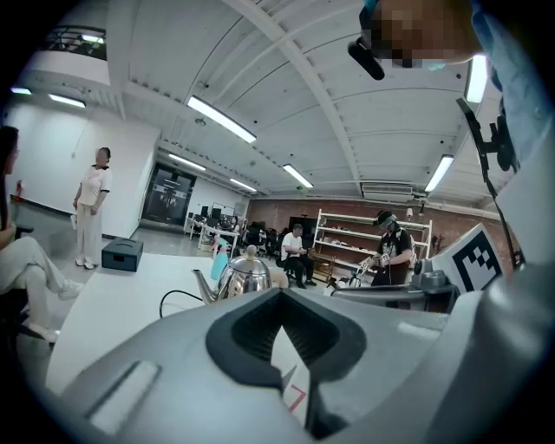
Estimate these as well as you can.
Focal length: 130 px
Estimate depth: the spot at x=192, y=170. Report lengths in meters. 4.13m
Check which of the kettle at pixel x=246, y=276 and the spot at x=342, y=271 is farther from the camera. the spot at x=342, y=271
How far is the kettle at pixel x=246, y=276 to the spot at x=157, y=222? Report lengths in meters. 5.60m
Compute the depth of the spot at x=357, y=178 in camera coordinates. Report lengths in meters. 2.86m
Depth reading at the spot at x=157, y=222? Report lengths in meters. 3.77m
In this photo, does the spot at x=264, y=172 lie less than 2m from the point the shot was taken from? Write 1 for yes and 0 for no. 0
